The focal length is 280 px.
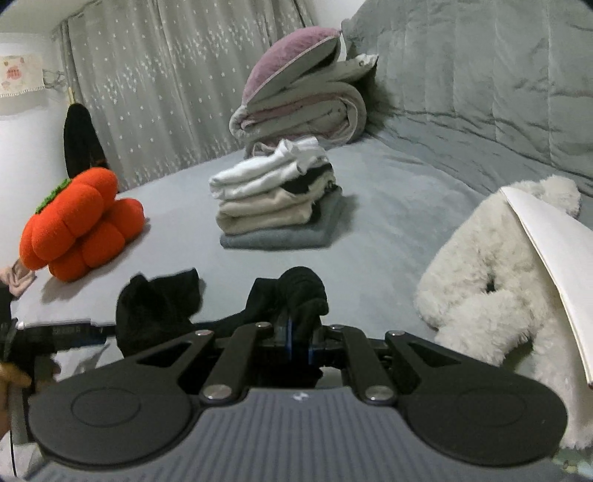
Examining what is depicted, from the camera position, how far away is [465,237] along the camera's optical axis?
9.67 inches

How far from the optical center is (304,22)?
177.7 cm

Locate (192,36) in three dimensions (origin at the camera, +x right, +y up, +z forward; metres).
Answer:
(-0.914, 1.796, 1.715)

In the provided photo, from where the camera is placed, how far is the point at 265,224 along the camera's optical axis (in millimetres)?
425

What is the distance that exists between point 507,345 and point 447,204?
0.285m

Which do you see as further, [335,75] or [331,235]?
[335,75]

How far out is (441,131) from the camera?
53.0 cm

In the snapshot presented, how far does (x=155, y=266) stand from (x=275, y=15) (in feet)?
7.682

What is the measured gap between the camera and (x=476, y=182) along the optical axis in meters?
0.382

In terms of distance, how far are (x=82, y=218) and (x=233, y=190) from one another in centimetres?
40.2

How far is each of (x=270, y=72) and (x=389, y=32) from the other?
1.417 ft

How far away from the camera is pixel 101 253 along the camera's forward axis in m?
0.554

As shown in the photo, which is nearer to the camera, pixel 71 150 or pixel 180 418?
pixel 180 418

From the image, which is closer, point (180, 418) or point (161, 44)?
point (180, 418)

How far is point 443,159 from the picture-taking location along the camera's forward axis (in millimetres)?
483

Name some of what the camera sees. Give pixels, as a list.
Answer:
- black garment (159, 308)

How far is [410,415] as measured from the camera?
1.81 inches

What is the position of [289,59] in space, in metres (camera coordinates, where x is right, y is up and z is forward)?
(-0.031, 0.582, 0.719)
